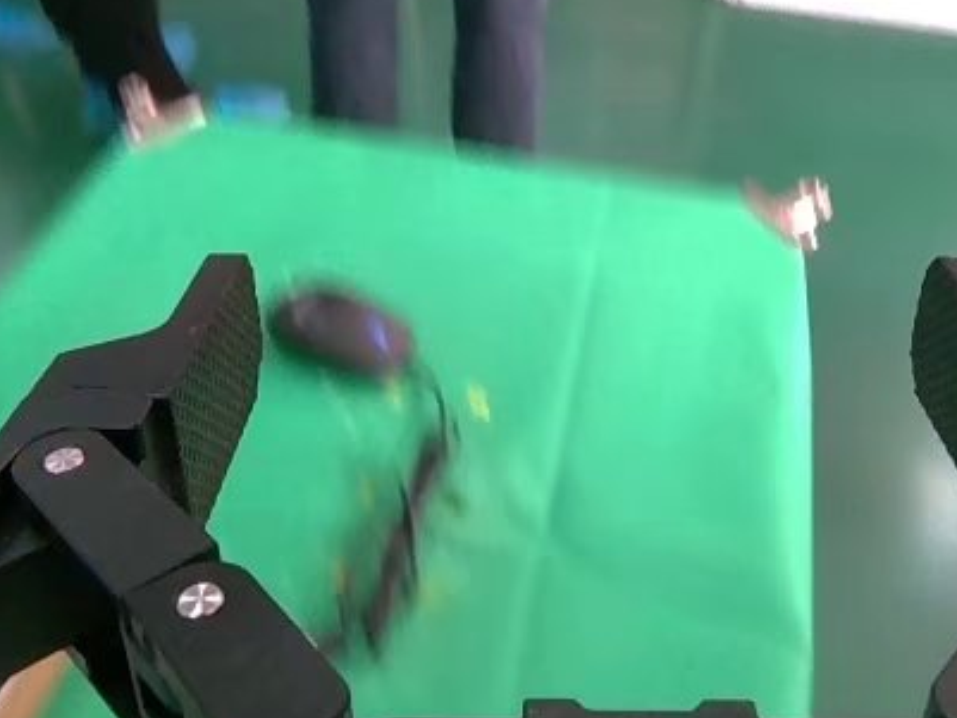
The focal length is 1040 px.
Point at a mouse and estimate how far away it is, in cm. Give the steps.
Location: (328, 320)
Edge pixels: (281, 305), (412, 357)
Span in the image = √((412 − 281)² + (357 − 305)²) = 141 px
True span ≈ 9.5 cm
Depth = focal length × true span ÷ span in the image = 1040 × 9.5 ÷ 141 = 70.1 cm
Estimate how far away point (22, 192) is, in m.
1.969
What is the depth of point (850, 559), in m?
1.446
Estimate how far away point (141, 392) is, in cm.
11.9
